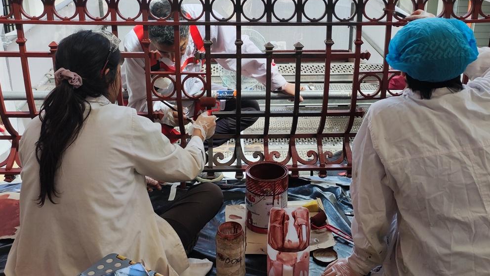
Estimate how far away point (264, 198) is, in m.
1.852
